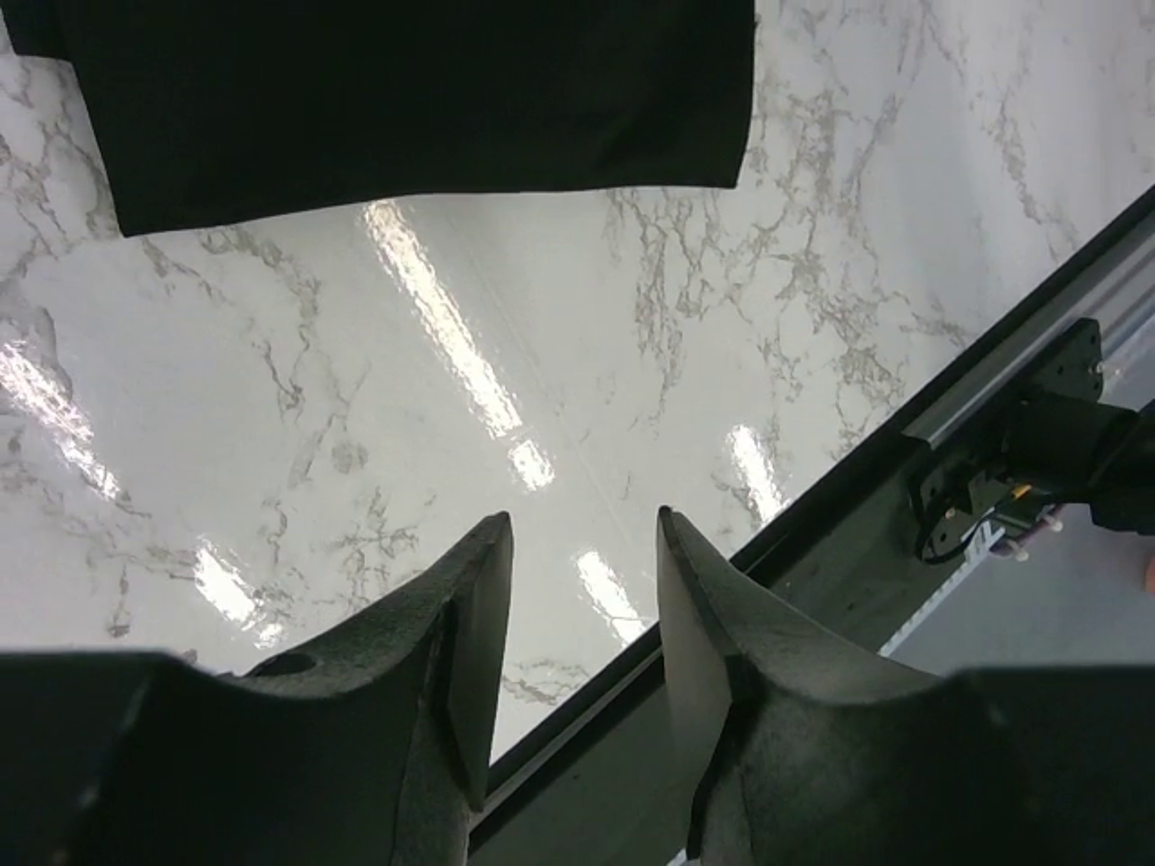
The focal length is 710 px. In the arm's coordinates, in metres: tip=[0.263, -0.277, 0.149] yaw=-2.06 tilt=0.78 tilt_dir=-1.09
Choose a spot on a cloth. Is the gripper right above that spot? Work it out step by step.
Cloth: pixel (246, 109)
Going straight down, the gripper lands at: (404, 404)
Offset right in the image: about -0.045 m
Offset up in the image: about 0.099 m
Image right, in the arm's axes = (cos(yaw), sin(yaw)) = (cos(-2.06), sin(-2.06)) = (-0.470, -0.883)
Image up, in the arm's axes = (-sin(yaw), cos(yaw)) = (0.883, -0.470)
Move = offset right * image right + offset up * image up = -0.045 * (-0.470, -0.883) + 0.099 * (0.883, -0.470) = (0.109, -0.007) m
Goal = tip + move = (0.263, -0.277) + (0.109, -0.007) = (0.372, -0.284) m
Length of the move = sqrt(0.109^2 + (-0.007)^2) = 0.109 m
Lined up (within 0.02 m)? 0.109 >= 0.02, so no
